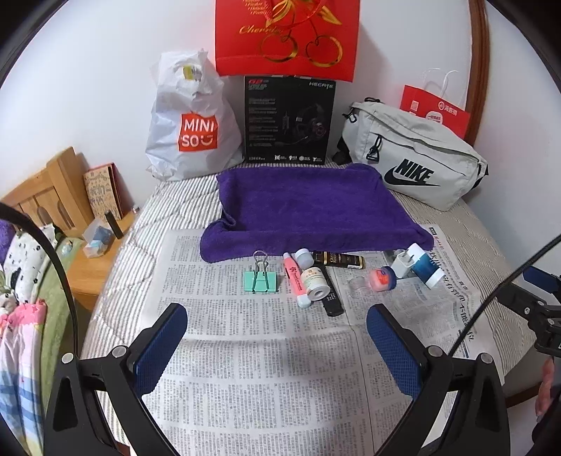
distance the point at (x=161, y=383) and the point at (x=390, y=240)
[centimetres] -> 38.3 cm
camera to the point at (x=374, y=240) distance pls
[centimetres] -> 32.1 cm
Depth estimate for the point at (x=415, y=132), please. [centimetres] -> 39.0 cm
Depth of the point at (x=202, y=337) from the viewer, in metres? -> 0.225 m
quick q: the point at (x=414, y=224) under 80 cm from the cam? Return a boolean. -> True
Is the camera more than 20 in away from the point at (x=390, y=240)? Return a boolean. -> False
